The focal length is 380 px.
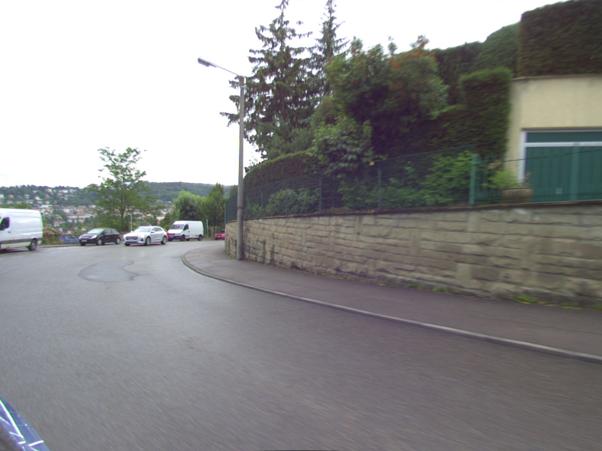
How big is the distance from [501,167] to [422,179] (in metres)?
1.95

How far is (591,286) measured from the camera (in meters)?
6.34

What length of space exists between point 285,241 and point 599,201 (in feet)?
29.4

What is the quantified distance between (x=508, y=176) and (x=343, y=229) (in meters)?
4.47

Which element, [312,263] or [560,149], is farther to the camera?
[312,263]

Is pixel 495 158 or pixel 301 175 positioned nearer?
pixel 495 158

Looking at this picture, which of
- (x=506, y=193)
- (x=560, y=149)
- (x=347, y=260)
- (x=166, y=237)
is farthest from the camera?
(x=166, y=237)

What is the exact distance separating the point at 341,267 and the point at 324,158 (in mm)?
3715

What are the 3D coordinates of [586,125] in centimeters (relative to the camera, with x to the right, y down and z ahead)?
(598, -204, 782)

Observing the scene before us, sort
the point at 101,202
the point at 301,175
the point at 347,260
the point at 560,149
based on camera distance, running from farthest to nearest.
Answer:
the point at 101,202 > the point at 301,175 > the point at 347,260 > the point at 560,149

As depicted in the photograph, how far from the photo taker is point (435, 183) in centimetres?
908

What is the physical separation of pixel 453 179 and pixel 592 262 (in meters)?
3.14

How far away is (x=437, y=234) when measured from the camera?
27.3 feet

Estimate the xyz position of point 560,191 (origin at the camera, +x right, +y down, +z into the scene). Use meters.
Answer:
(5.54, -0.72, 8.00)

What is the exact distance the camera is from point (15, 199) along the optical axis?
151 feet

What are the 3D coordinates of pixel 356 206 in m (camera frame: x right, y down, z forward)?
(1.58, -0.53, 10.58)

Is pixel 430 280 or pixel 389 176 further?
pixel 389 176

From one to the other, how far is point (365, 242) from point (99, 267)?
980cm

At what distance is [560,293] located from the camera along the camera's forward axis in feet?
22.0

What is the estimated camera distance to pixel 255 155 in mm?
23447

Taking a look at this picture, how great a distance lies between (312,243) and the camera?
1187 cm

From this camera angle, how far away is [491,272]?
24.5 feet

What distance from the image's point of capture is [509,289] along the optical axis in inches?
287
